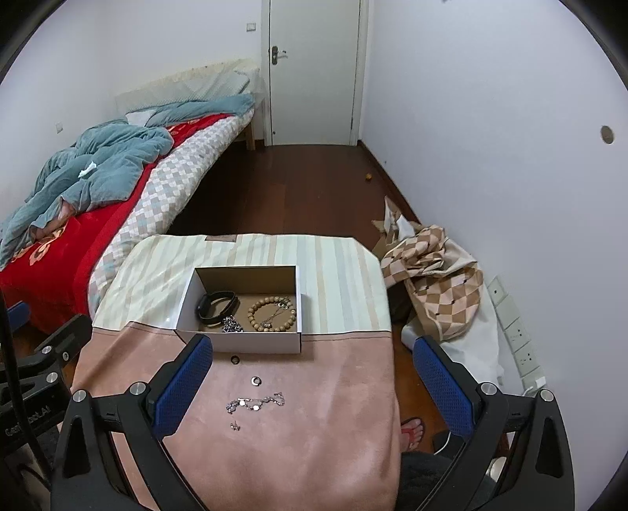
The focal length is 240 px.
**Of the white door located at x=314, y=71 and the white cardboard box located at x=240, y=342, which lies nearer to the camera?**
white cardboard box

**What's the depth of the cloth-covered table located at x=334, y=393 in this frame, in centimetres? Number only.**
30.7

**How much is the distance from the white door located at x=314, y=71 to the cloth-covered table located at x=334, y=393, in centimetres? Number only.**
233.9

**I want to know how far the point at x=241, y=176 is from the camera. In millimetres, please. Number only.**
1693

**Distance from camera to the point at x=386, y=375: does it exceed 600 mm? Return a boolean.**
false

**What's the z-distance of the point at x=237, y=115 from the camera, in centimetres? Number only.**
139.3

